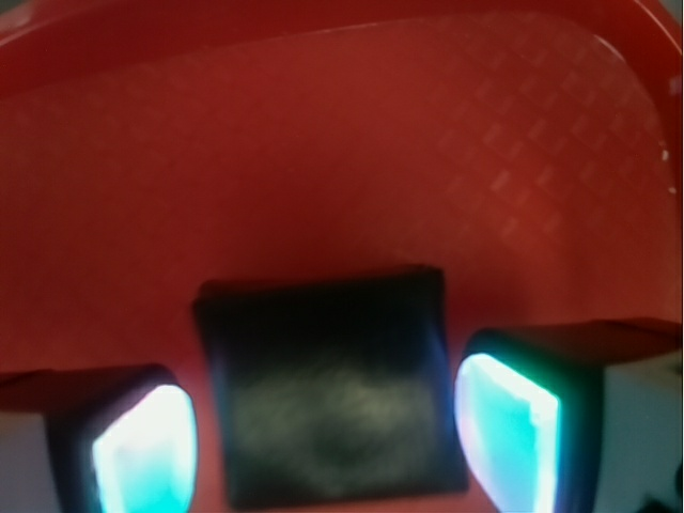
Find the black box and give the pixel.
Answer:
(331,390)

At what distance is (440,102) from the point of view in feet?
0.294

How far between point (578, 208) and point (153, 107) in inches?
4.54

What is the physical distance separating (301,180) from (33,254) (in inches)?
3.01

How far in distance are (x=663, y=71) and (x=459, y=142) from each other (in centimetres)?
6.5

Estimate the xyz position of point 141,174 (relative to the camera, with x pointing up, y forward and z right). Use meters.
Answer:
(0.023, 0.091, -0.048)

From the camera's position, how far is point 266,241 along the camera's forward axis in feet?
0.296

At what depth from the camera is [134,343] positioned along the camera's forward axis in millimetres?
90

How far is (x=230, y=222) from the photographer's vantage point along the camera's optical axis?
9.0cm

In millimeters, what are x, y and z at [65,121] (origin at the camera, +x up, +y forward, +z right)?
(39, 91, -71)

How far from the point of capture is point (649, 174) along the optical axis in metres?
0.088

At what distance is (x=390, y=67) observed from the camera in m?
0.090

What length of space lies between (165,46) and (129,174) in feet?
0.117

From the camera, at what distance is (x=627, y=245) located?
0.088 metres

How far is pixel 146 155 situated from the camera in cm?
9.1
